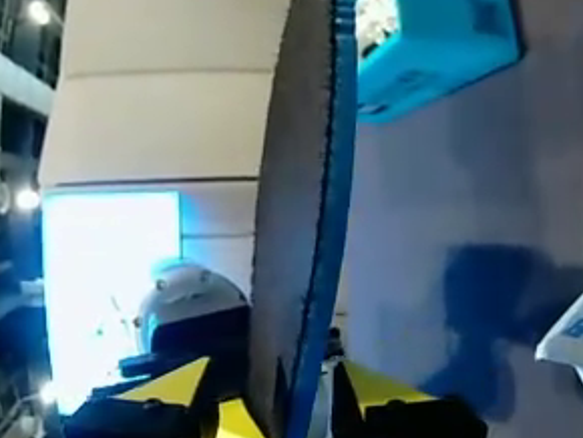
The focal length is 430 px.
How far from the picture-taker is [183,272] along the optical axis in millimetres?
323

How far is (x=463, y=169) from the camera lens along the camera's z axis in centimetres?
48.8

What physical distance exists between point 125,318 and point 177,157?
783 mm

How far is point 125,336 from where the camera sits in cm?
172.7

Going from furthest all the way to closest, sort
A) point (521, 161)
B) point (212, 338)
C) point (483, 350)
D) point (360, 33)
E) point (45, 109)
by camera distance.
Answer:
point (45, 109) → point (360, 33) → point (483, 350) → point (521, 161) → point (212, 338)

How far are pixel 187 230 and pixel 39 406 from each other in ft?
21.949

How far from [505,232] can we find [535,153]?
0.095 metres

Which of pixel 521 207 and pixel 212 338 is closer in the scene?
pixel 212 338

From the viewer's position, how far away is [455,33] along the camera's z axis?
342 mm

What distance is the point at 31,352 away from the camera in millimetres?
6016

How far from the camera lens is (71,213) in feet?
5.559

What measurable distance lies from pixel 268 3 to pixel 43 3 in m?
5.238

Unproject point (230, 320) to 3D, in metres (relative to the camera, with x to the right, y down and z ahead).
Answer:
(-0.034, 0.058, 0.233)

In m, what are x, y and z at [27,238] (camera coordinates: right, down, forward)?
(-4.226, 0.335, 5.837)

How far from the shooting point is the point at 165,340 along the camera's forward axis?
0.224m

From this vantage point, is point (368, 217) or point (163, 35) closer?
point (368, 217)

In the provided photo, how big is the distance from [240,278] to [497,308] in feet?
5.357

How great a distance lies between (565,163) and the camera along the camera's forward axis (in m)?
0.320

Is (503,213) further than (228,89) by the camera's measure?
No

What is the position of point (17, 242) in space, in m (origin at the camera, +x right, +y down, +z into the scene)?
(-4.401, 0.404, 5.777)

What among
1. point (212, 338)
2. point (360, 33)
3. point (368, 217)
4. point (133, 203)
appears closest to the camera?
point (212, 338)

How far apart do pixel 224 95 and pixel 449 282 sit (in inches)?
70.28

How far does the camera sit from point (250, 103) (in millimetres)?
2083
